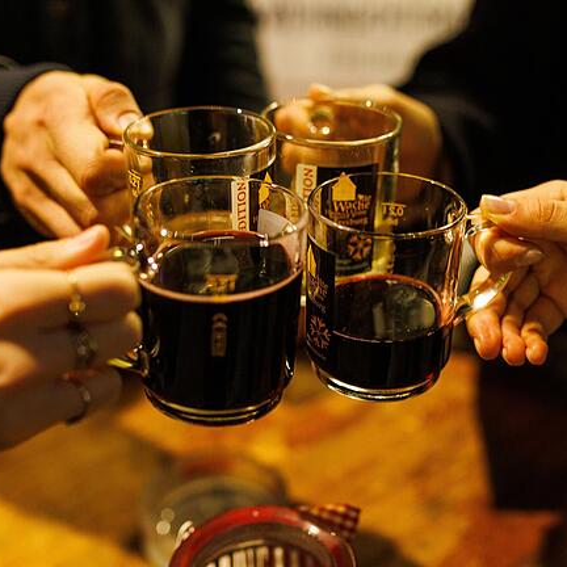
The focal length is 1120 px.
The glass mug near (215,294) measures 0.06m across.
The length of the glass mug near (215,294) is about 0.10m.
